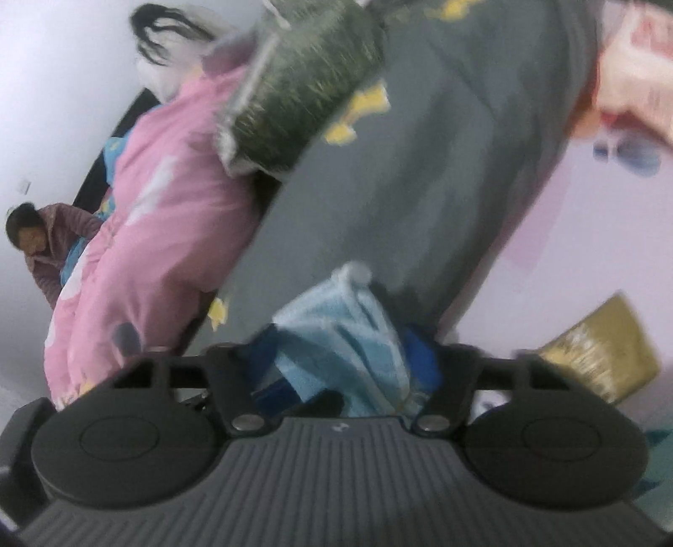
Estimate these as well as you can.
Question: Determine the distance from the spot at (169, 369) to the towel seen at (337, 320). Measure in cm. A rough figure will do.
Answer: 7

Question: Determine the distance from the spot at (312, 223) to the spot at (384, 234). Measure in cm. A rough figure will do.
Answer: 6

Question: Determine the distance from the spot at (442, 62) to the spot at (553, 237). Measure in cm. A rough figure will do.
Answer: 16

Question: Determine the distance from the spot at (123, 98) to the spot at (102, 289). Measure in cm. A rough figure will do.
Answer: 202

